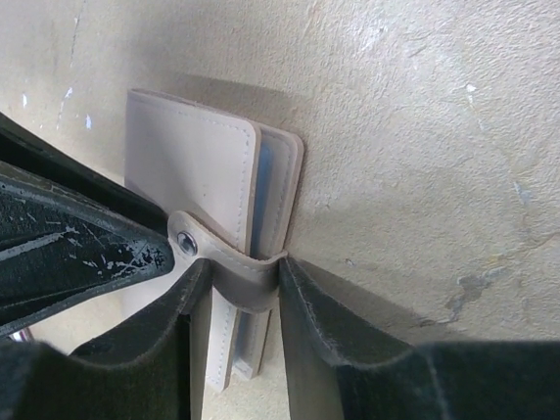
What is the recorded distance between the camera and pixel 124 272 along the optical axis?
135 mm

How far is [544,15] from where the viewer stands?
0.097m

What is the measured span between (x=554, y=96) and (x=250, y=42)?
3.51 inches

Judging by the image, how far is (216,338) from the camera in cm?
16.2

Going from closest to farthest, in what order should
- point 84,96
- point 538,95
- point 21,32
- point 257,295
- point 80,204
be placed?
point 538,95 → point 80,204 → point 257,295 → point 84,96 → point 21,32

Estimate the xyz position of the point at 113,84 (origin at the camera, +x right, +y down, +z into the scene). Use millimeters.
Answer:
(-77, -58, 192)

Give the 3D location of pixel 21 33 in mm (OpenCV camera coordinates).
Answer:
(-148, -100, 232)

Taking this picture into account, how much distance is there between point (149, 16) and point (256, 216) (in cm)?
9.3

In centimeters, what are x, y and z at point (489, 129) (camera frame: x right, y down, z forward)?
(5.1, -1.9, 10.8)

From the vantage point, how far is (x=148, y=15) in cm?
16.9

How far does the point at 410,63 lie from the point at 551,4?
3.1 centimetres

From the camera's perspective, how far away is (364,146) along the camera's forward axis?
0.127 meters

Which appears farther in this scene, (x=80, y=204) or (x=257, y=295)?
(x=257, y=295)

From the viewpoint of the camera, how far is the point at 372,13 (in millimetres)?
118

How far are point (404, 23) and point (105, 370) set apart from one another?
0.109 metres

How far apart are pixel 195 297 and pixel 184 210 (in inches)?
2.30

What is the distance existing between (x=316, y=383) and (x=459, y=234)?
6.9 centimetres

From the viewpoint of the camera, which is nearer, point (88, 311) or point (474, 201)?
point (474, 201)

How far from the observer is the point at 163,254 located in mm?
138

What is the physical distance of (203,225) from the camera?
0.498 ft

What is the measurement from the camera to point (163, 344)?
7.3 cm

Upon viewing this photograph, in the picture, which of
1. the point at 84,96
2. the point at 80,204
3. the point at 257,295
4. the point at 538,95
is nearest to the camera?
the point at 538,95
